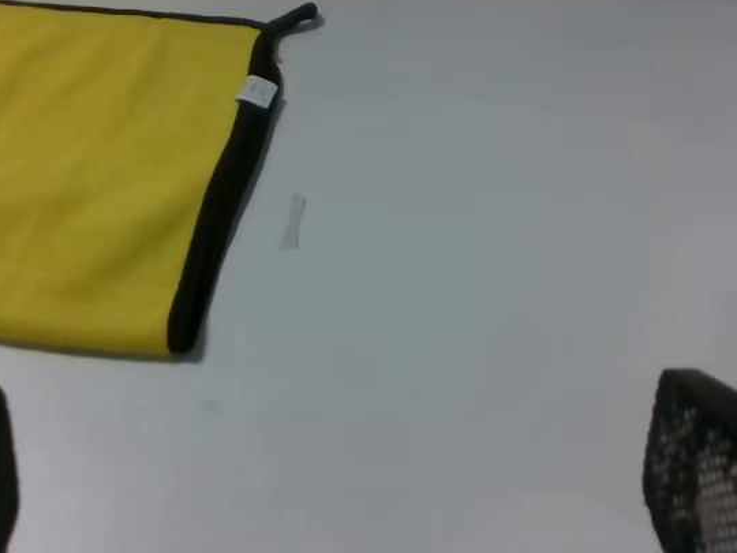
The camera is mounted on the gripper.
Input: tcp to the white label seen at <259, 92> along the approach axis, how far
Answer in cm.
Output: 41.2
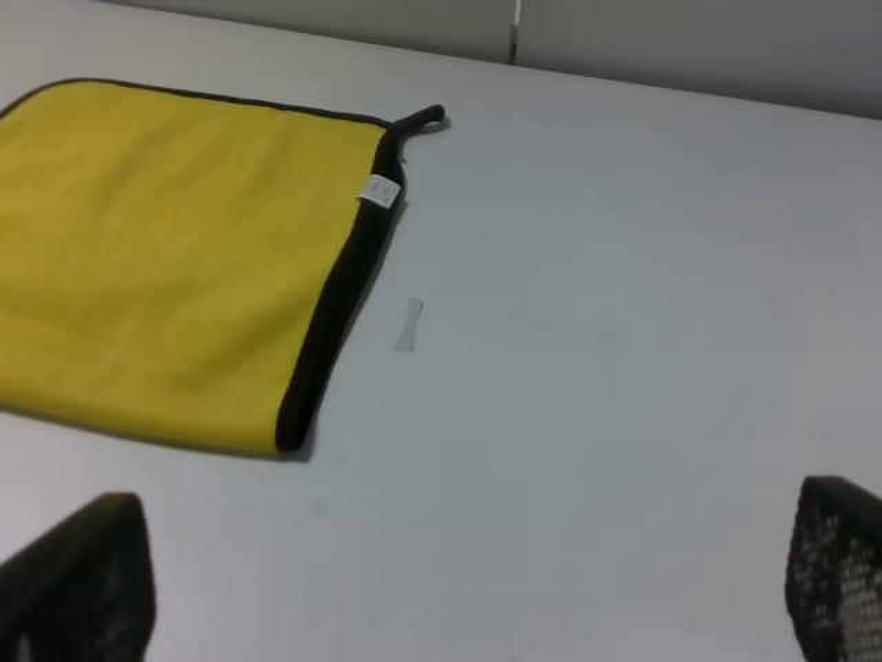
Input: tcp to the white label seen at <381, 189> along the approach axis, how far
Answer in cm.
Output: 41.4
